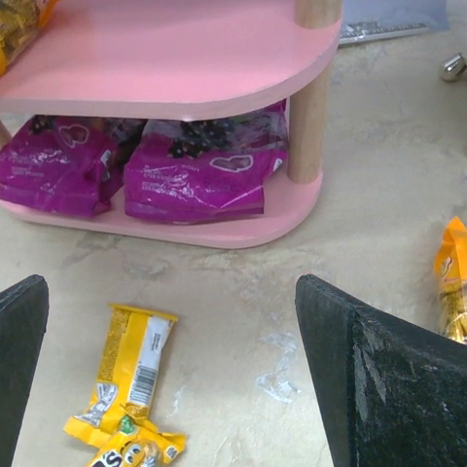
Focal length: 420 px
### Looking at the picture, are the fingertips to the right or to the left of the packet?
right

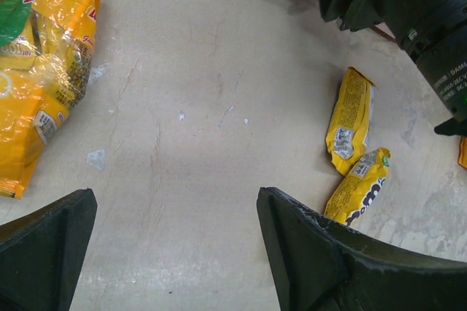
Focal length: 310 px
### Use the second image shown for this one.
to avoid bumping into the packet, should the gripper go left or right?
left

